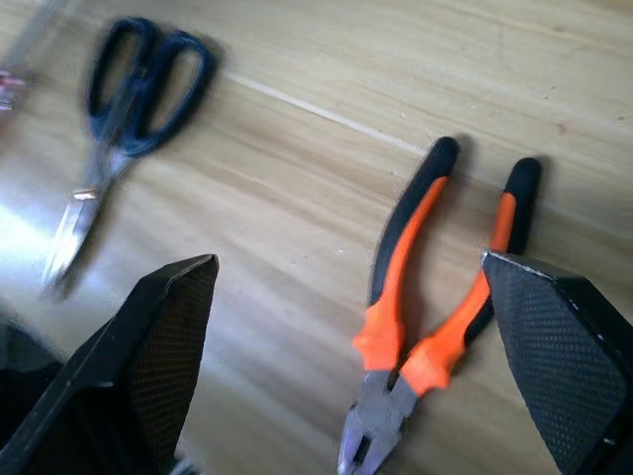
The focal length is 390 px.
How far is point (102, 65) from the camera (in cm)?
24.3
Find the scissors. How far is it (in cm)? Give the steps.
Location: (120, 119)
Edges: (45, 285), (172, 31)
Span in pixels = √((172 − 45)² + (285 − 31)²) = 284 px
Physical span ≈ 16.8 cm
Depth = focal length × physical span ÷ span in pixels = 390 × 16.8 ÷ 284 = 23.1 cm
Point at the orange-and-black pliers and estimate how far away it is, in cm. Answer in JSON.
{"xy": [374, 420], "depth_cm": 15.9}
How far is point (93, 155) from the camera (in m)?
0.230
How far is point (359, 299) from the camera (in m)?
0.179
